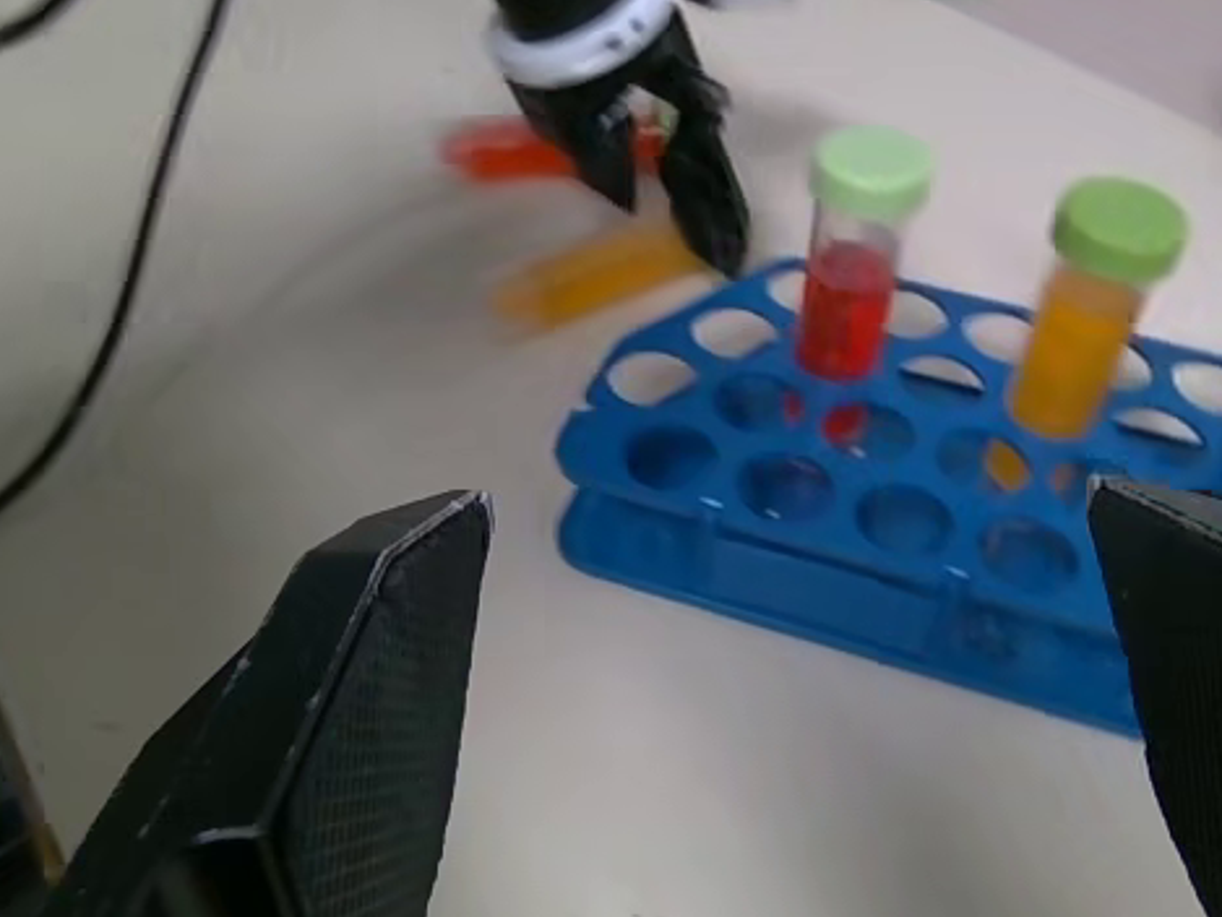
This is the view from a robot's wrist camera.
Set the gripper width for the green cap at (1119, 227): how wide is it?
That'd be about 3.2 cm.
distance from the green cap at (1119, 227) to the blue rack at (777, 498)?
It comes to 11.7 cm.
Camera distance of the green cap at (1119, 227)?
26.7 cm or so.
